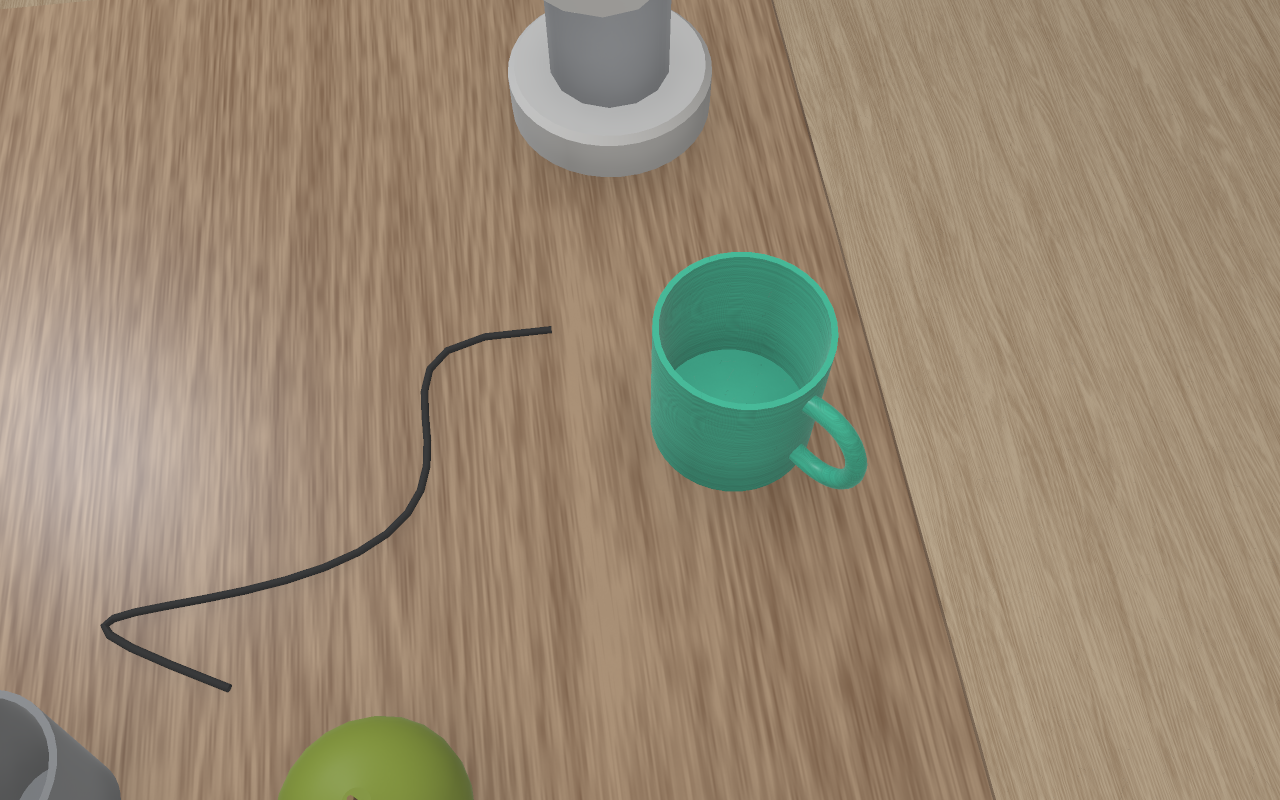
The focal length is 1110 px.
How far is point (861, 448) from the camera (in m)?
0.498
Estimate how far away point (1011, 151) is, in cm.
169.4
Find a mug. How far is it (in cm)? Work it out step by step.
Position in the image: (746, 357)
Edge pixels: (753, 253), (759, 487)
Size in pixels = sqrt((759 - 753)^2 + (487 - 253)^2) = 234 px
Real size ≈ 11.6 cm
Distance = focal length * real size / size in pixels = 1110 * 11.6 / 234 = 55.0 cm
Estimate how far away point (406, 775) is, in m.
0.431
